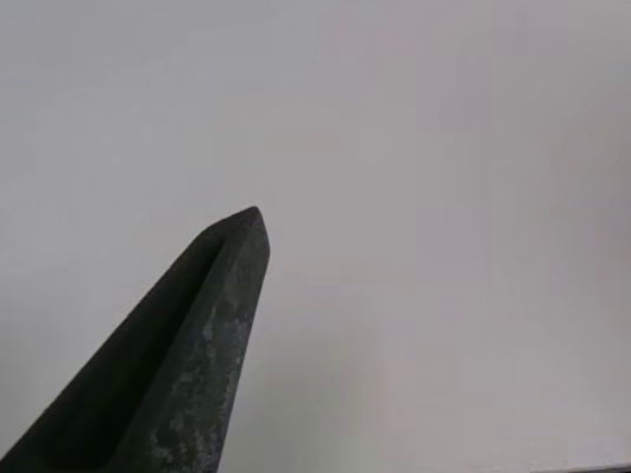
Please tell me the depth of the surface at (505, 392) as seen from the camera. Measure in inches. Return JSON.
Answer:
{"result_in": 10.2}
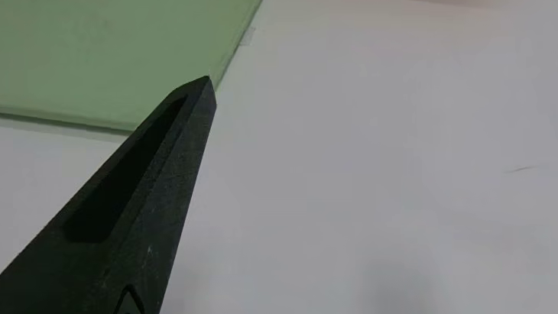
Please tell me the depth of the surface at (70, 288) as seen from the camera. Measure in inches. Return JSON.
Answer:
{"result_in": 2.8}
